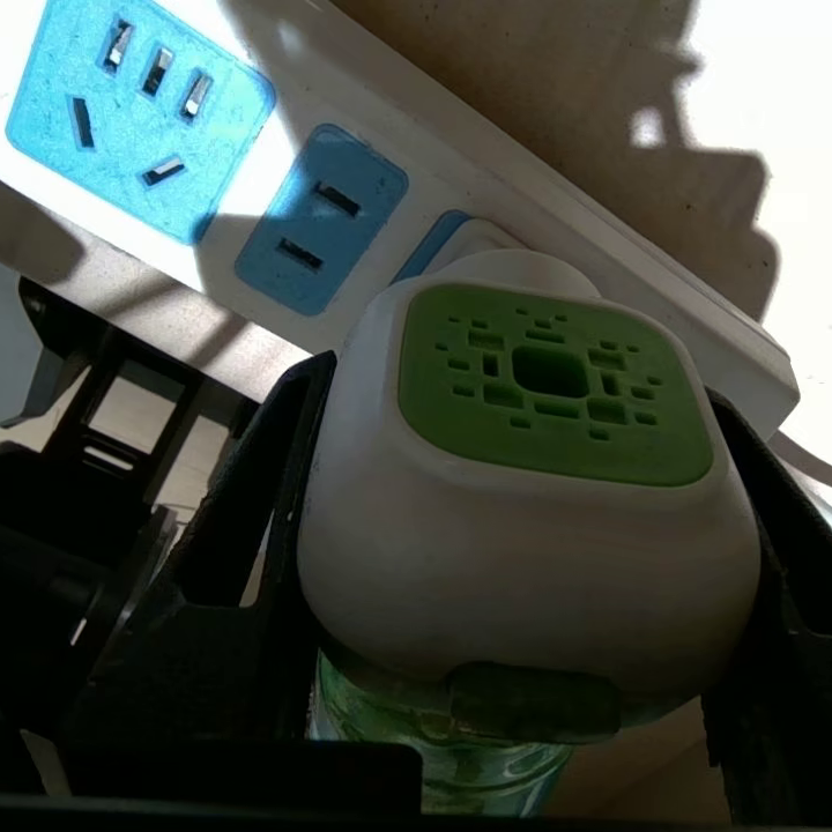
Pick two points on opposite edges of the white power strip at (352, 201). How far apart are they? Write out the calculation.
True size ~ 5.4 cm
Edges: (279, 335), (422, 74)
Size in the image = sqrt((422 - 279)**2 + (335 - 74)**2) = 298 px
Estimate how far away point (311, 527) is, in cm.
7.8
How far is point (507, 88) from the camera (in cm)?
15.9
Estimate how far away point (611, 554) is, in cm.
7.3
